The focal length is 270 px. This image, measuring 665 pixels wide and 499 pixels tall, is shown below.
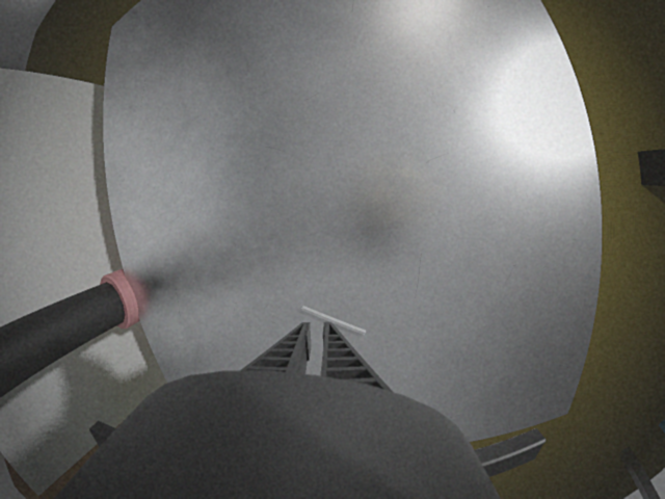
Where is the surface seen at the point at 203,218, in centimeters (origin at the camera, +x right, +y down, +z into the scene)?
(-13.7, -3.3, 26.0)

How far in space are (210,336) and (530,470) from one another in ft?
6.740

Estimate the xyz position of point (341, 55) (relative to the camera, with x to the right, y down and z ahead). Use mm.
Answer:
(8, -175, 197)

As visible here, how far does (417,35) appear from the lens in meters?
0.179

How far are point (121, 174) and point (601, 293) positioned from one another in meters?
1.529

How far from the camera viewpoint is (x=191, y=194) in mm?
257

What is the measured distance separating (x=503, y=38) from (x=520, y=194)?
6.09 inches

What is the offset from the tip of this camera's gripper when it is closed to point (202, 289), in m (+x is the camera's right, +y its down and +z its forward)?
(-0.142, 0.001, 0.145)

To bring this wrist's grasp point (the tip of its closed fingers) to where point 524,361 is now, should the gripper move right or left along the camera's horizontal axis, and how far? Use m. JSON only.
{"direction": "right", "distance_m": 0.214}

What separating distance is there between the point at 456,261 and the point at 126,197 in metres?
0.403

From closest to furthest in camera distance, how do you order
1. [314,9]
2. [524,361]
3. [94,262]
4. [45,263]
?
[314,9] < [524,361] < [45,263] < [94,262]

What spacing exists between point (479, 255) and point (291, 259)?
172 mm

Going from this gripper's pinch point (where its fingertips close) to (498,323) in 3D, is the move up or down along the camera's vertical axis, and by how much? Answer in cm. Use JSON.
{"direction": "down", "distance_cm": 2.7}

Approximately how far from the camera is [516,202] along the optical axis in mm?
193

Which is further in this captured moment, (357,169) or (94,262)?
(94,262)

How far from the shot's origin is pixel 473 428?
247mm

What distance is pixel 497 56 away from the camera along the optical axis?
0.545 ft

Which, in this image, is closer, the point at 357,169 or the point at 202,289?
the point at 357,169

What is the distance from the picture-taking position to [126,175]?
27.6cm

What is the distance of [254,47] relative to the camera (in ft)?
0.688

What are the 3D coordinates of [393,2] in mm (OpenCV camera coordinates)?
(58, -237, 173)

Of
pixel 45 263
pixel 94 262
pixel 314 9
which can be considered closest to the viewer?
pixel 314 9

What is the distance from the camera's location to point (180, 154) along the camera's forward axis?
0.251m

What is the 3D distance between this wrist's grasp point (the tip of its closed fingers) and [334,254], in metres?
0.111

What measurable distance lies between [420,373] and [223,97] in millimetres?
349

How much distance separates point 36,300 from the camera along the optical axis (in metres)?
0.255

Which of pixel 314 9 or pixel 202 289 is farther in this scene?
pixel 202 289
